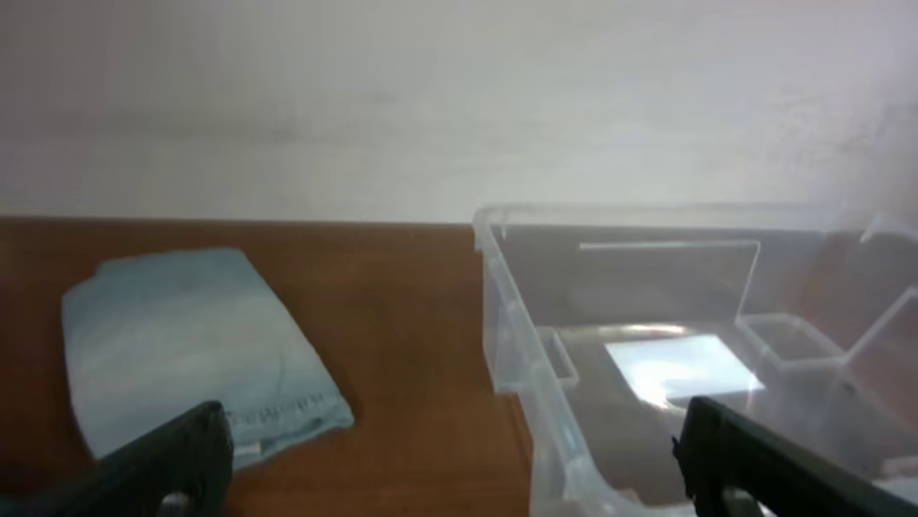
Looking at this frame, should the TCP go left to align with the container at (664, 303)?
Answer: No.
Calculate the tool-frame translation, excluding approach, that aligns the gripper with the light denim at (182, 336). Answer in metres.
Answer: Left by 0.219 m, down by 0.143 m.
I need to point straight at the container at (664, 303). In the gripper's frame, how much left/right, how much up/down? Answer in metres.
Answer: Right by 0.206 m, down by 0.174 m.
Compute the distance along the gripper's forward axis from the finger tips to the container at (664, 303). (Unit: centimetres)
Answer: 33.2 cm.
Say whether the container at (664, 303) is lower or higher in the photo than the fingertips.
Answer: Higher.
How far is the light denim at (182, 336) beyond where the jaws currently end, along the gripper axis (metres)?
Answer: 0.230 m.
